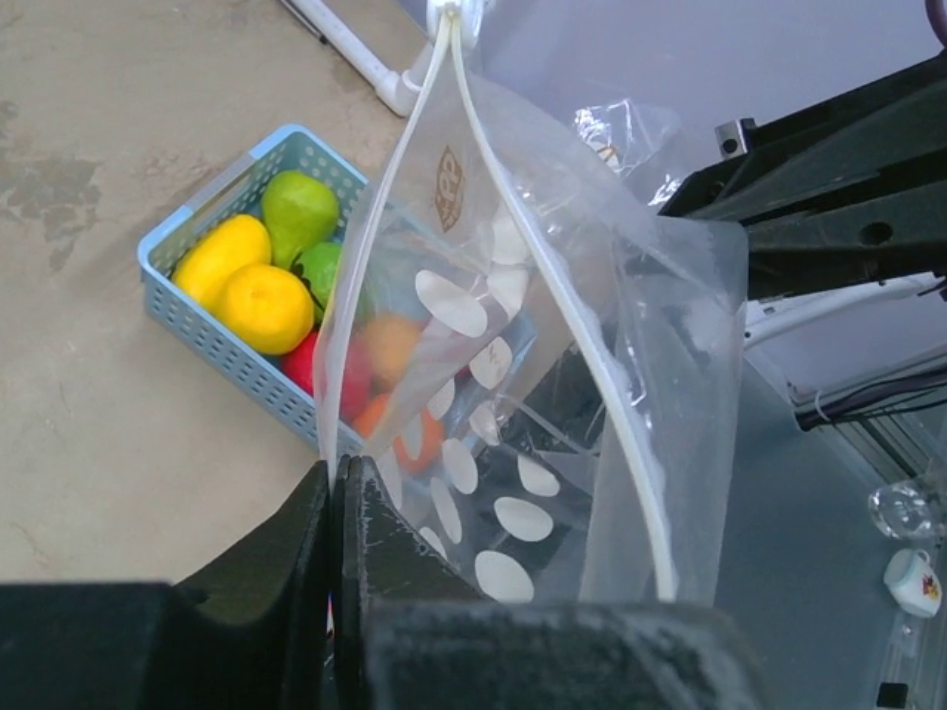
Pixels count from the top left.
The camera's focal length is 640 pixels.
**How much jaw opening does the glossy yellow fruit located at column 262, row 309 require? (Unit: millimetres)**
I'd put it at 73 mm.

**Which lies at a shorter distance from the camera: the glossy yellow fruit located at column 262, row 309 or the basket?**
It's the glossy yellow fruit.

